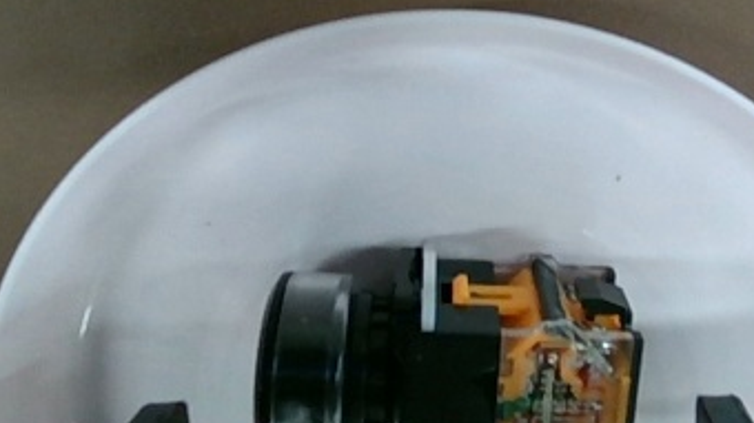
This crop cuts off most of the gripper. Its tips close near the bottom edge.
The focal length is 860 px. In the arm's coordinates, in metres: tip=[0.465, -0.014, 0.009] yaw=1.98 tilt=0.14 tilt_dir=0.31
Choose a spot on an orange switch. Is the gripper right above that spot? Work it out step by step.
Orange switch: pixel (451, 368)
Going straight down, the gripper lands at: (442, 415)
Offset right in the image: about 0.002 m
Offset up in the image: about 0.018 m
Image right, in the arm's axes = (cos(yaw), sin(yaw)) = (cos(1.98), sin(1.98)) = (-0.398, 0.917)
Image up, in the arm's axes = (-sin(yaw), cos(yaw)) = (-0.917, -0.398)
Move = offset right * image right + offset up * image up = 0.002 * (-0.398, 0.917) + 0.018 * (-0.917, -0.398) = (-0.017, -0.005) m
Goal = tip + move = (0.465, -0.014) + (-0.017, -0.005) = (0.448, -0.019) m
Length of the move = sqrt((-0.017)^2 + (-0.005)^2) = 0.018 m
Lined up (within 0.02 m)? 0.018 < 0.02, so yes
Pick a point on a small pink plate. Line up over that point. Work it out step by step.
Small pink plate: pixel (451, 111)
Going straight down, the gripper lands at: (442, 415)
Offset right in the image: about 0.001 m
Offset up in the image: about 0.056 m
Image right, in the arm's axes = (cos(yaw), sin(yaw)) = (cos(1.98), sin(1.98)) = (-0.398, 0.917)
Image up, in the arm's axes = (-sin(yaw), cos(yaw)) = (-0.917, -0.398)
Move = offset right * image right + offset up * image up = 0.001 * (-0.398, 0.917) + 0.056 * (-0.917, -0.398) = (-0.052, -0.021) m
Goal = tip + move = (0.465, -0.014) + (-0.052, -0.021) = (0.413, -0.035) m
Length of the move = sqrt((-0.052)^2 + (-0.021)^2) = 0.056 m
Lined up already (within 0.02 m)? 0.056 >= 0.02, so no
